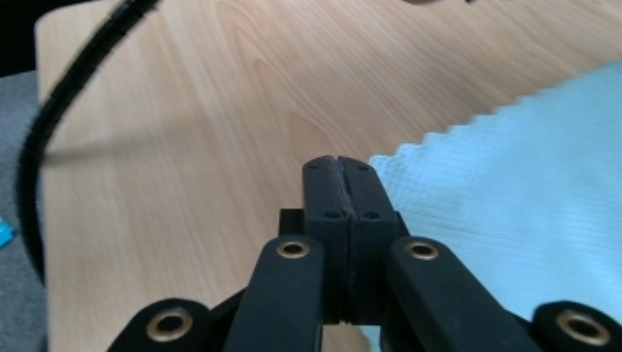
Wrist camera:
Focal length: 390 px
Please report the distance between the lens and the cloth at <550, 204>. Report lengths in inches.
It's roughly 7.4 in from the lens.
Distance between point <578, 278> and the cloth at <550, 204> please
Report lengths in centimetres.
They're about 3.8 cm apart.
